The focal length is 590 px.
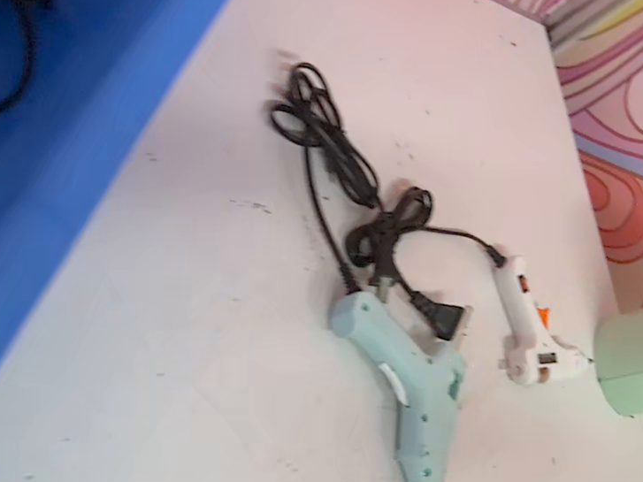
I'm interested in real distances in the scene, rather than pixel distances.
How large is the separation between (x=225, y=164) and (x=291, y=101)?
6.8cm

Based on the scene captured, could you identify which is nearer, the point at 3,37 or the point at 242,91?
the point at 3,37

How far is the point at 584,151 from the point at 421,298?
44.8cm

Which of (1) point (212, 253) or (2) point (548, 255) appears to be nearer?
(1) point (212, 253)

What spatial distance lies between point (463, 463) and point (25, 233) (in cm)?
33.8

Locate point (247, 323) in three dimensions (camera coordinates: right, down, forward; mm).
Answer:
(-40, 47, 361)

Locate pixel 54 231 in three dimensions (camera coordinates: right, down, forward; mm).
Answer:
(-72, 0, 191)

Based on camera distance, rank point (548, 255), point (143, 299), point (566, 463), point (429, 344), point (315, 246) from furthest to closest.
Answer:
1. point (548, 255)
2. point (566, 463)
3. point (429, 344)
4. point (315, 246)
5. point (143, 299)

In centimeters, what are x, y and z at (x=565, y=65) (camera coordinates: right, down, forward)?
(32.7, -21.7, 78.2)

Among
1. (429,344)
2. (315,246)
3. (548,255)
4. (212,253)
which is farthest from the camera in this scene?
(548,255)

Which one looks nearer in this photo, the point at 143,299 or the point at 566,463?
the point at 143,299

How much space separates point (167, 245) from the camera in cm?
35.2

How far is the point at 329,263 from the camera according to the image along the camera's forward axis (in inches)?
16.31

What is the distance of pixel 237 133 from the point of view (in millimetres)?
406

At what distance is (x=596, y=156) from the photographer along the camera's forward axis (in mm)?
741

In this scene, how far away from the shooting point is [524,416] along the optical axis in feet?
1.582

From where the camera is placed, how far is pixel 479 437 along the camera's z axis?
44.1 centimetres

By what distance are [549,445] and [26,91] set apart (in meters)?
0.440

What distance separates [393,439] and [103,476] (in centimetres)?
18.1

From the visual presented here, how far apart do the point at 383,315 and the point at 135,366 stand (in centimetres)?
15.1

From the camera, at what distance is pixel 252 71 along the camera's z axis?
1.416ft

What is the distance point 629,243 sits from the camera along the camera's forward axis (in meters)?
0.698

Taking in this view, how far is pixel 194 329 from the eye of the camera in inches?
13.45
